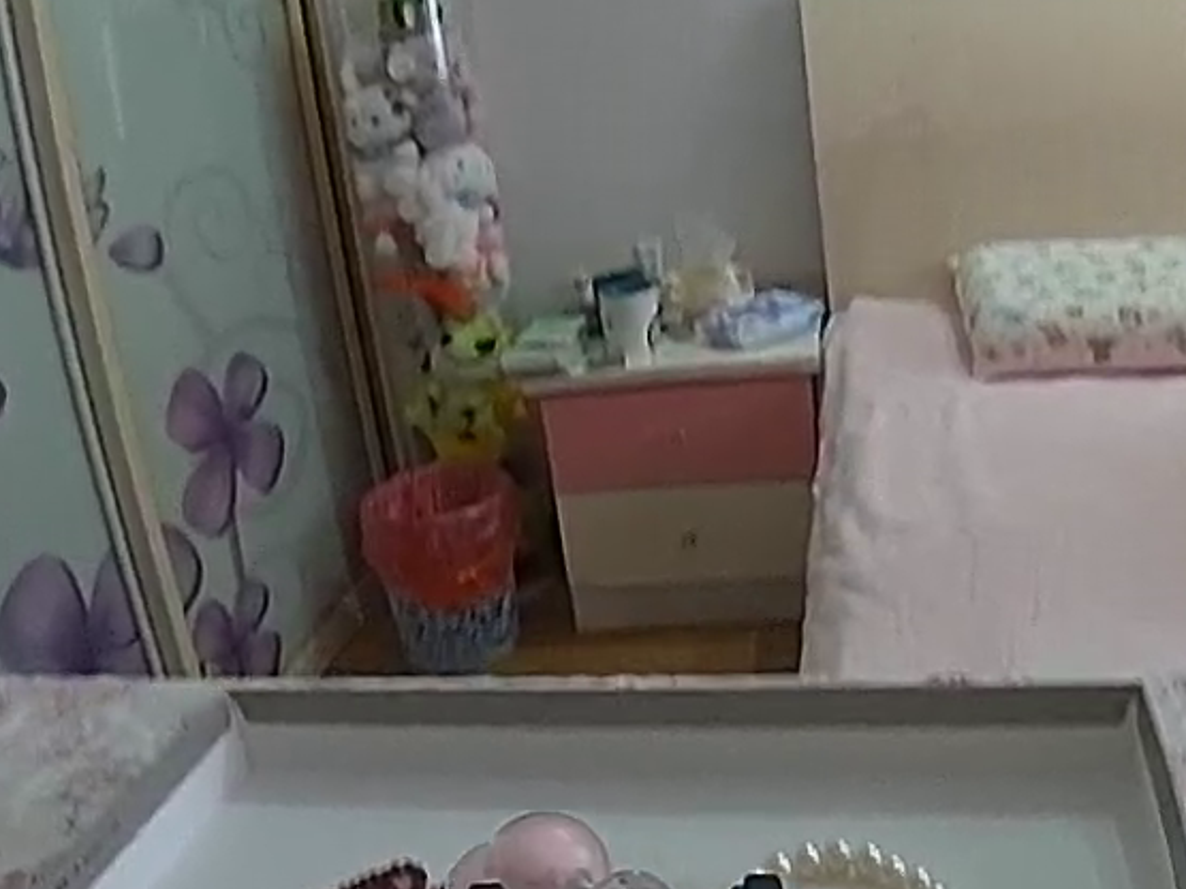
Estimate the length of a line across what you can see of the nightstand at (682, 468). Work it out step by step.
Actual span ≈ 45.5 cm
Opposite edges: (670, 351), (699, 623)
Span in the image = √((699 - 670)² + (623 - 351)²) = 274 px
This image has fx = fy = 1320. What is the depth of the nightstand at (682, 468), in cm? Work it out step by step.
Distance from the camera = focal length × actual span / span in the image = 1320 × 45.5 / 274 = 219.2 cm
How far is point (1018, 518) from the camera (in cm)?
137.7
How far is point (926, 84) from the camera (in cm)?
205.1
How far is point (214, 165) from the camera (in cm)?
194.6
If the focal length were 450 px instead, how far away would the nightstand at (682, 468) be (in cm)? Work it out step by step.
Distance from the camera = focal length × actual span / span in the image = 450 × 45.5 / 274 = 74.7 cm
